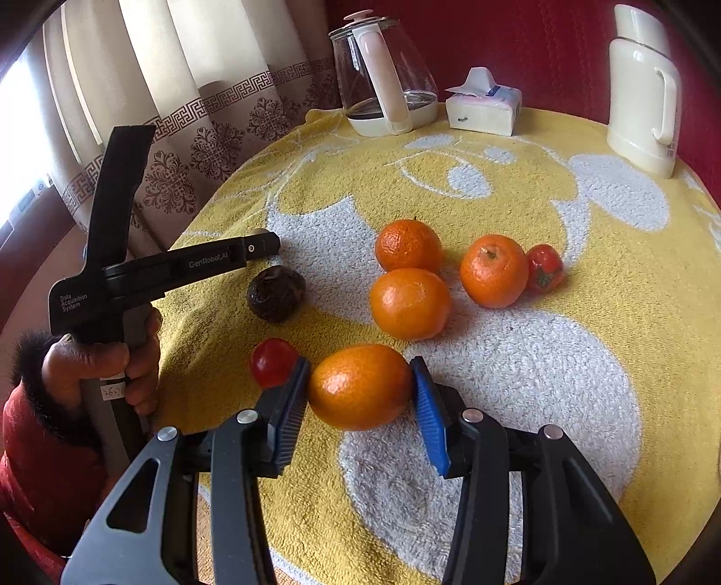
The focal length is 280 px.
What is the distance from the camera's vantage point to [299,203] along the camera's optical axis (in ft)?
0.900

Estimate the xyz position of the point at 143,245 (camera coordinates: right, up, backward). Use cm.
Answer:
(-41.0, 9.6, -41.0)

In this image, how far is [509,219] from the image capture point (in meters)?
0.182

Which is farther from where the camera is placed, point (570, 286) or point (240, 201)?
point (240, 201)

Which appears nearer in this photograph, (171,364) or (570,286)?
(570,286)

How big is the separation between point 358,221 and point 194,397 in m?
0.186

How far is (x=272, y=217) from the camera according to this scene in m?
0.271

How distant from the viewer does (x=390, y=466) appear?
104 millimetres

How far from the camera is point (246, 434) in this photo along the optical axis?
68 mm

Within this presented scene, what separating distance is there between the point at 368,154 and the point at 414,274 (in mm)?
240

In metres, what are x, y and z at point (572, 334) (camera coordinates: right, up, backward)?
(0.117, -0.021, -0.116)

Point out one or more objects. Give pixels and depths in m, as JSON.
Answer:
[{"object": "red fruit", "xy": [271, 361], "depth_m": 0.133}]

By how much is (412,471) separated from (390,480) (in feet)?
0.033

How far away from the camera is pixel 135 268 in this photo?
3.92 inches

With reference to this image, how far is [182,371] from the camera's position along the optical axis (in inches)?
6.59

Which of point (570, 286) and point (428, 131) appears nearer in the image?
point (570, 286)

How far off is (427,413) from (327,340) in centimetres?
8.6

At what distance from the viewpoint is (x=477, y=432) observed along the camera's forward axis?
6.8 cm
